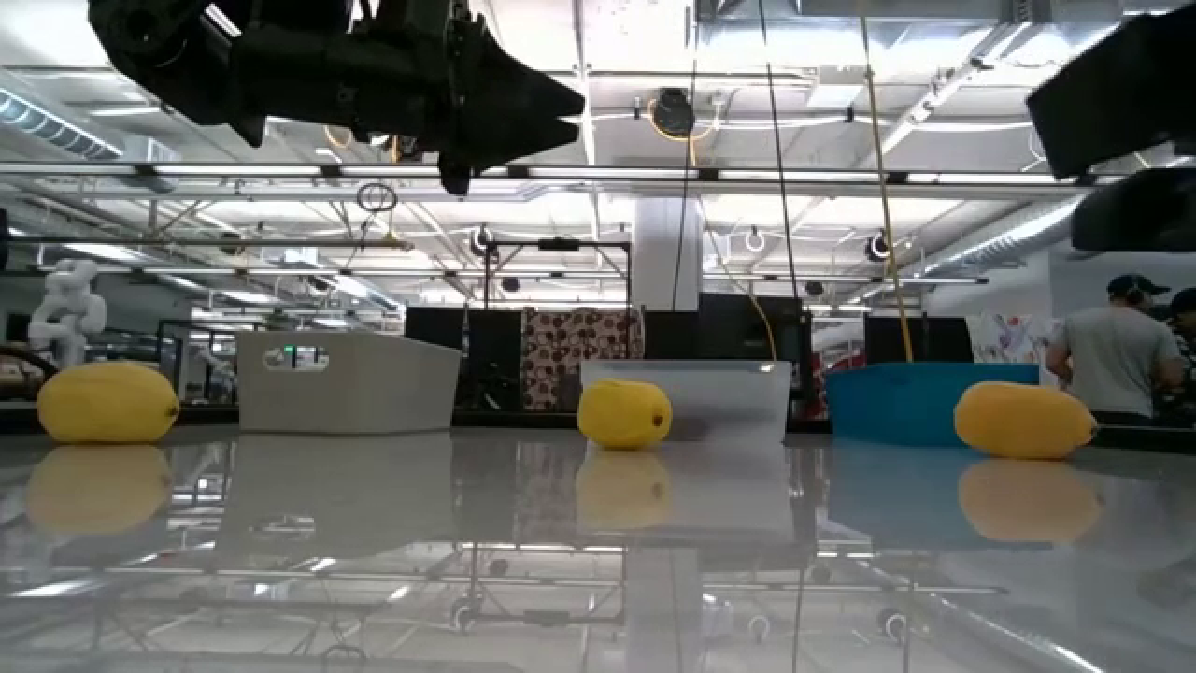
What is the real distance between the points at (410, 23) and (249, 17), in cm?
15.9
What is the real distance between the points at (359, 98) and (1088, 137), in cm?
35.6
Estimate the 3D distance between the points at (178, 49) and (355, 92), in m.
0.10
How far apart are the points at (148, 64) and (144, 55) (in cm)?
1.0
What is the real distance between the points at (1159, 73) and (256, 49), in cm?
41.2
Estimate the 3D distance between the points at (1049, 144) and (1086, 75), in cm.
3.0
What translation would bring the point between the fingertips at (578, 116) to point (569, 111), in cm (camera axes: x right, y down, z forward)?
-0.5, 0.4, -2.0
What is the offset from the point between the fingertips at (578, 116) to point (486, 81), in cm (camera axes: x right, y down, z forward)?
-5.4, -0.8, -3.7
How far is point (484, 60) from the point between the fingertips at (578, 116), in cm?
7.0
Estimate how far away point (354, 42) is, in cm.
36.6
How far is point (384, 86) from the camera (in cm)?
36.6
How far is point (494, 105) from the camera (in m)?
0.36
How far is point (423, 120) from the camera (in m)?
0.37
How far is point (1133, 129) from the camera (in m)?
0.17
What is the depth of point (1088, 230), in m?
0.26
